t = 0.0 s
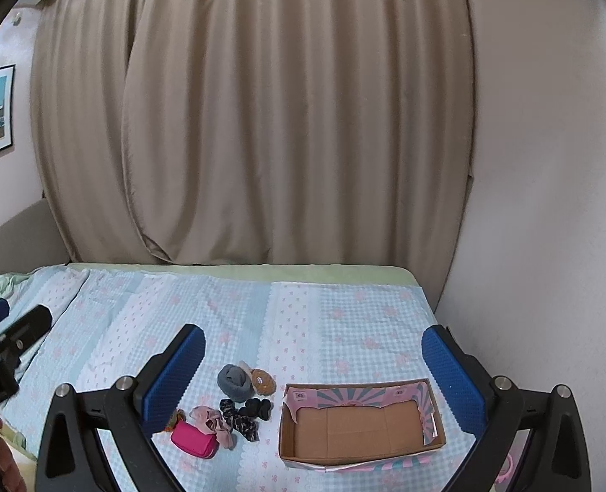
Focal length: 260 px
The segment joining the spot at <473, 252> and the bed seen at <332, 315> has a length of 57 centimeters.
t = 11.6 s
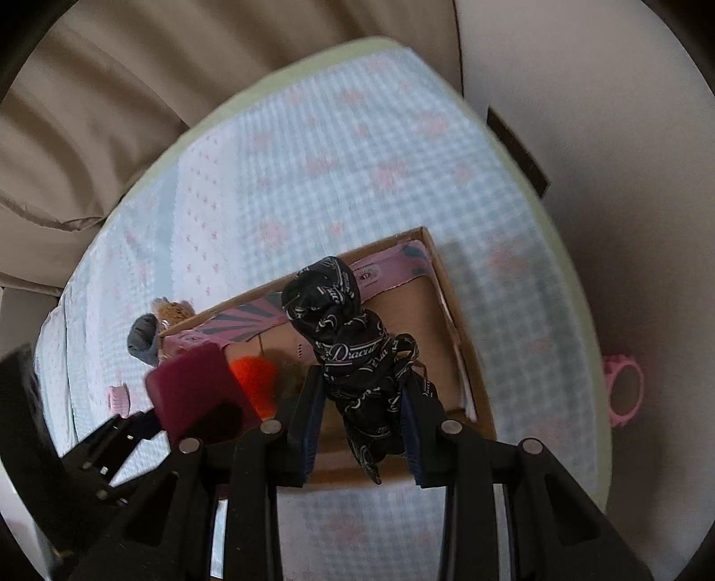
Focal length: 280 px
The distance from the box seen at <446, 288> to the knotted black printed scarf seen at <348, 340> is 10 centimeters.
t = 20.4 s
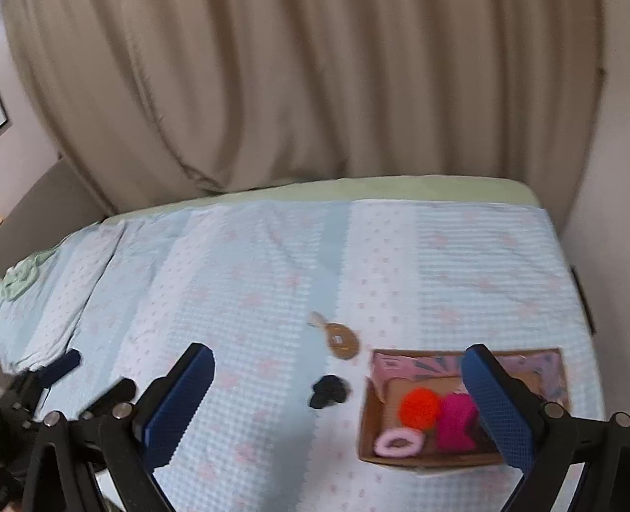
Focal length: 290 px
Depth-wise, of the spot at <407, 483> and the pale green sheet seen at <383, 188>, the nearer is the spot at <407, 483>.
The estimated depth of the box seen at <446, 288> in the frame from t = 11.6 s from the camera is 18 centimeters.
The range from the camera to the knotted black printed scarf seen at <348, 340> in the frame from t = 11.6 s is 12 centimeters.
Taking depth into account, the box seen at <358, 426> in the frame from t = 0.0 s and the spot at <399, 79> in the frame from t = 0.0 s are 97 centimeters apart.
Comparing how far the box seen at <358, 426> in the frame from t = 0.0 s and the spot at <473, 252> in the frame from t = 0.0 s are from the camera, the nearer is the box seen at <358, 426> in the frame from t = 0.0 s.
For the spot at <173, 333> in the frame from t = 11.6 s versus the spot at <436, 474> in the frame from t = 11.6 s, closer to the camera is the spot at <436, 474> in the frame from t = 11.6 s.
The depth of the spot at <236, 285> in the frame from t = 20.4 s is 71 centimeters.
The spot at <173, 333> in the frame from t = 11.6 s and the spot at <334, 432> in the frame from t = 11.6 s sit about 21 centimeters from each other.
